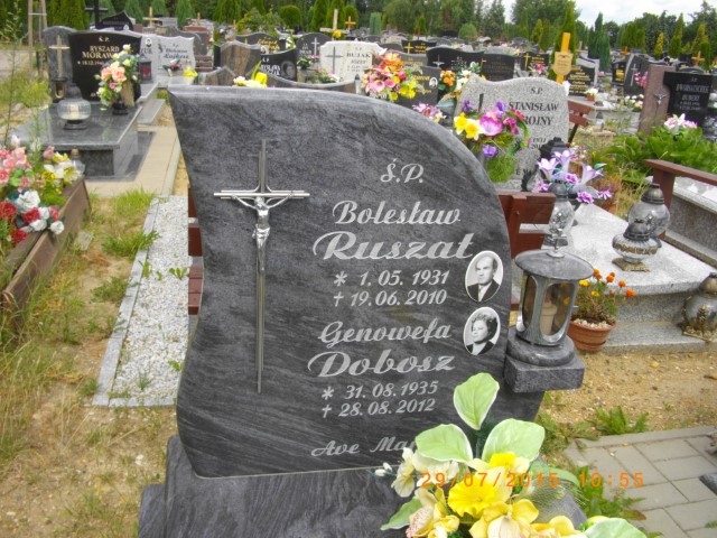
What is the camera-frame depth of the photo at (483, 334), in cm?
153.8
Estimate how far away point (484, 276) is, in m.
1.498
